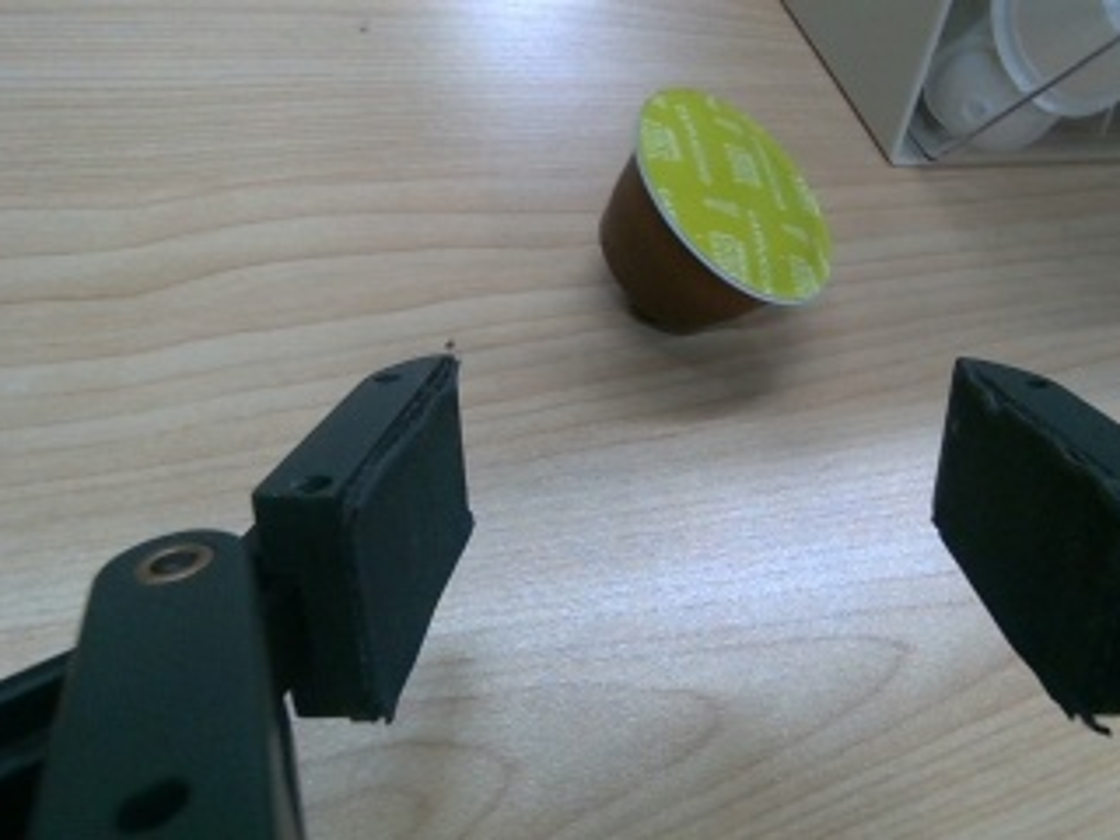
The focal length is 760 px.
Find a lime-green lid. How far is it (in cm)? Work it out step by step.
Location: (729, 190)
Opposite edges: (650, 98), (816, 292)
Span in pixels = sqrt((816 - 650)**2 + (292 - 98)**2) = 255 px
Actual span ~ 5.3 cm
Distance = focal length * actual span / span in pixels = 760 * 5.3 / 255 = 15.8 cm
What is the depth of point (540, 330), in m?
0.17
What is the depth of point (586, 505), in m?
0.15
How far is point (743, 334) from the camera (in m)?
0.18
